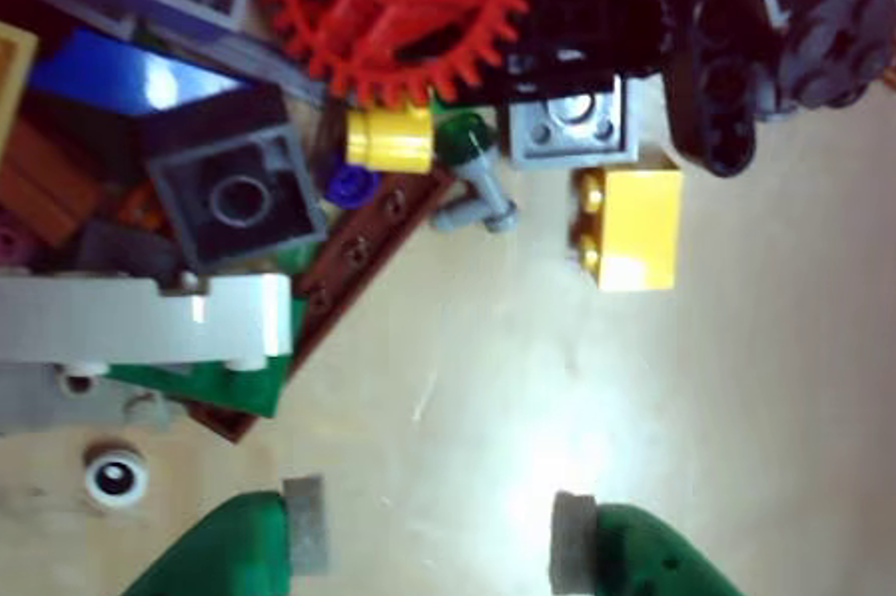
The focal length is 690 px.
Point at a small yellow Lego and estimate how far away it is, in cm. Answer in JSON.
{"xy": [629, 208], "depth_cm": 11.3}
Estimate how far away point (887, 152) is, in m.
0.120
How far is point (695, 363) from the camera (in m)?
0.131
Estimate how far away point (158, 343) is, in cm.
8.8
